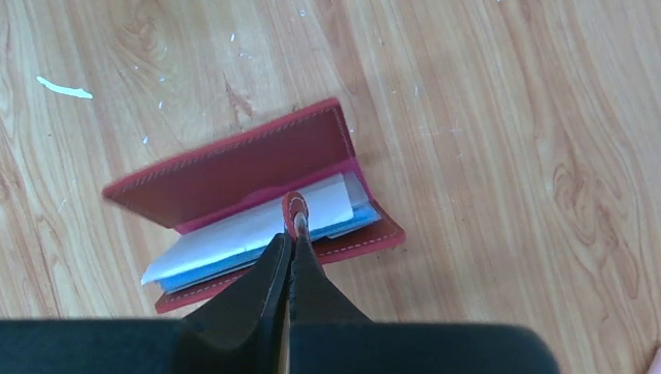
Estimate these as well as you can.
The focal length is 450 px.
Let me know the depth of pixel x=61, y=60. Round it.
0.24 m
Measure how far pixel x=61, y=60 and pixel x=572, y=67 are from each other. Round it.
0.28 m
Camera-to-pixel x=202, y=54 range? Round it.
0.24 m
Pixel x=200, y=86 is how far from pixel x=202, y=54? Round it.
0.02 m
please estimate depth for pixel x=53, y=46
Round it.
0.24 m
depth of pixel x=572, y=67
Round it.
0.24 m
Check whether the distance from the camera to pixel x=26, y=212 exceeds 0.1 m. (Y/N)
Y
